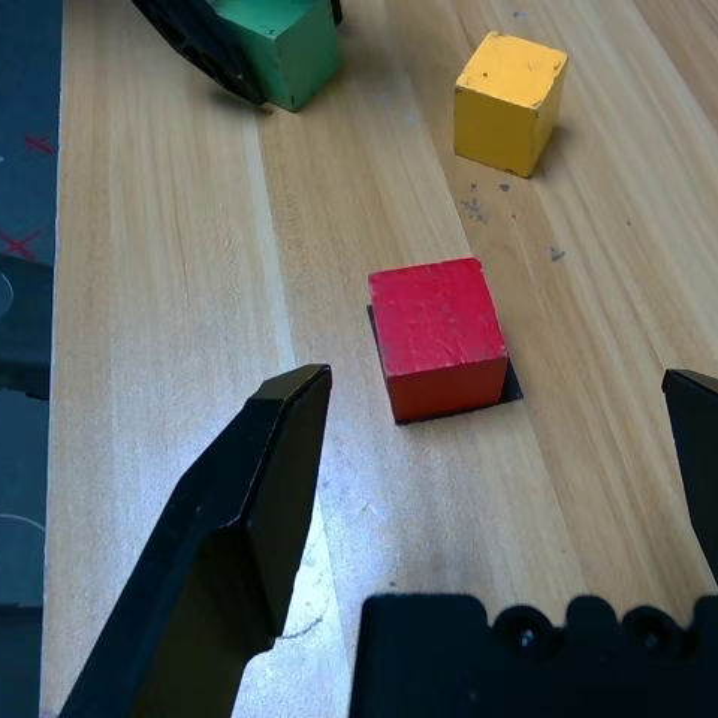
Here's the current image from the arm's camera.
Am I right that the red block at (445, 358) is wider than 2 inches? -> No
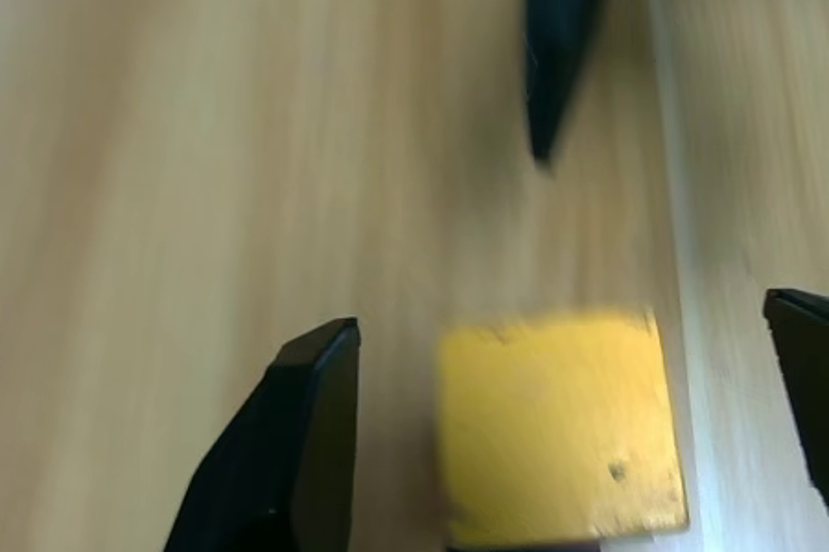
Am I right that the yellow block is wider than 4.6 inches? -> No
